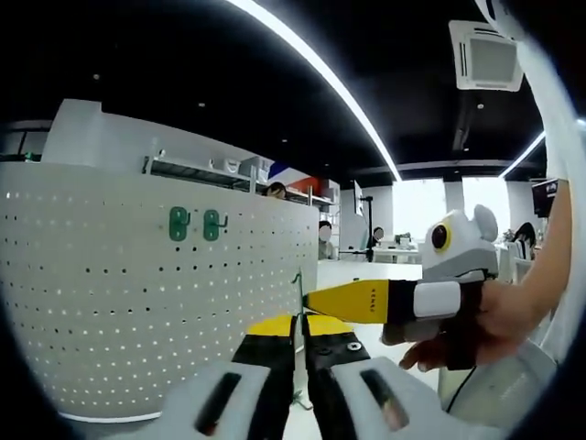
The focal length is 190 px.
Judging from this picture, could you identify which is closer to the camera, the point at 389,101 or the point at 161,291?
the point at 161,291

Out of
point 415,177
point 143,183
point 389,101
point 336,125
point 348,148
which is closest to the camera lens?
point 143,183

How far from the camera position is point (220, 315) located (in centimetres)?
26.1

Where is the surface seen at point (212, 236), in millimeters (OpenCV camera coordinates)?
(-119, 19, 259)

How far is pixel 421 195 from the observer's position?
15.578 ft

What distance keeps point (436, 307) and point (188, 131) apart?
3.197m

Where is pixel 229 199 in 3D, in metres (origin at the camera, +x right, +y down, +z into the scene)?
(-0.102, -0.037, 0.282)

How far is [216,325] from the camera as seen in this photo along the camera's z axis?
0.832 feet

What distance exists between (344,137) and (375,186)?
2604 mm

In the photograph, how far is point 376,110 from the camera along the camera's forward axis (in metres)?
2.456

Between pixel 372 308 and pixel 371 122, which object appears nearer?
pixel 372 308

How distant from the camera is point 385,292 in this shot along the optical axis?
0.095m

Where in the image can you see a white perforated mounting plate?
[137,302]

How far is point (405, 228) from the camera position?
487.1cm

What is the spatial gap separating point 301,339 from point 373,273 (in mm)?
1102

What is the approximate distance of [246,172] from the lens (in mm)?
2849

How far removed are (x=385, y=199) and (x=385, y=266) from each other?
13.788ft

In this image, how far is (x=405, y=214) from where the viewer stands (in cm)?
491.8
